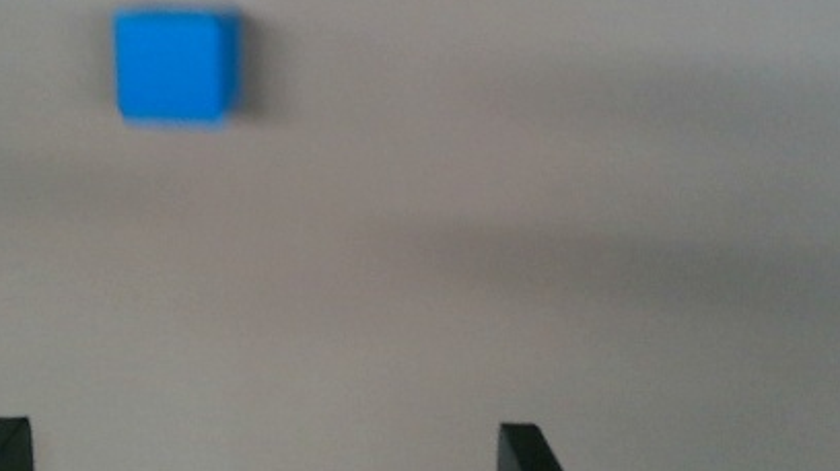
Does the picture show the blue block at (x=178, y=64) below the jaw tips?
No.
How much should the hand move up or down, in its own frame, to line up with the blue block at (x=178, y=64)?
The gripper should go 3.0 inches up.
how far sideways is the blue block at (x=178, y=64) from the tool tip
It comes to 2.1 inches left.
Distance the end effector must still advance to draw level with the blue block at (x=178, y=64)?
8.1 inches.
